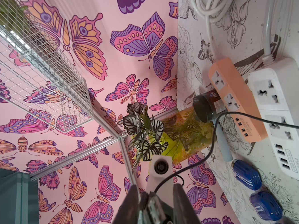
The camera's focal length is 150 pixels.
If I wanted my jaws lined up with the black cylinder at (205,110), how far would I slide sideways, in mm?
Relative to the jaws, the side-to-side position of the black cylinder at (205,110) is 120 mm to the right.
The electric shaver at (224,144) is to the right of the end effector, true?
Yep.
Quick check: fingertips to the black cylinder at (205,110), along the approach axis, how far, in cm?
Along the gripper's pointing direction, the black cylinder at (205,110) lies ahead of the fingertips by 26.3 cm.
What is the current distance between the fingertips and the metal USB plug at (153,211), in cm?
The distance separating the metal USB plug at (153,211) from the fingertips is 4.3 cm.
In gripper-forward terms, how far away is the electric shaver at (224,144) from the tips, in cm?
In the gripper's forward direction, the gap from the tips to the electric shaver at (224,144) measures 28.3 cm.
